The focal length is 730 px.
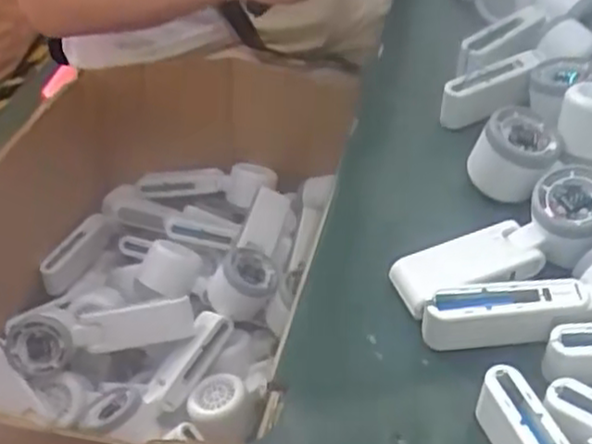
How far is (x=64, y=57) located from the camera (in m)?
0.946

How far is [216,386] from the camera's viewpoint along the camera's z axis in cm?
69.6

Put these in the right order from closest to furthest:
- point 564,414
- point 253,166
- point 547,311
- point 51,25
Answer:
point 564,414 → point 547,311 → point 51,25 → point 253,166

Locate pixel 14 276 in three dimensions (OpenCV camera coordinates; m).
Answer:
(-0.401, 0.078, 1.073)

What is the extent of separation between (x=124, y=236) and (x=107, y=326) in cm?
18.8

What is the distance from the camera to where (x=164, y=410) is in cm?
69.0

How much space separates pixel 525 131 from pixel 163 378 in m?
0.404

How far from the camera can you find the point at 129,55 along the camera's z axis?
2.981 ft

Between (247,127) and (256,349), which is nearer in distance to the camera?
(256,349)

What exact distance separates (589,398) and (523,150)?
0.196 meters

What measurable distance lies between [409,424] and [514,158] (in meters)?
0.217

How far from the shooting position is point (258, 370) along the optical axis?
0.732m

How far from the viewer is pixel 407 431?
0.437 metres

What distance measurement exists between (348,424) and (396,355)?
58 millimetres

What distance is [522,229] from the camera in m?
0.503

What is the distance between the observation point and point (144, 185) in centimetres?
95.8

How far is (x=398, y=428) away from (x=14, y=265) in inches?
30.84

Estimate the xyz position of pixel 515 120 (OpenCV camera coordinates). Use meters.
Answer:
(0.169, -0.079, 0.554)

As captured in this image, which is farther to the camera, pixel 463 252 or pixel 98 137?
pixel 98 137

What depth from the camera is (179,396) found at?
2.287 ft

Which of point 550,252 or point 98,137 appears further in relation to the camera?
point 98,137

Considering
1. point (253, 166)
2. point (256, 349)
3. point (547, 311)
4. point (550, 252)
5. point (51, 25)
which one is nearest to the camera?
point (547, 311)

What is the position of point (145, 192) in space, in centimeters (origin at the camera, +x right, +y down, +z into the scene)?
(-19.4, -3.9, 96.1)
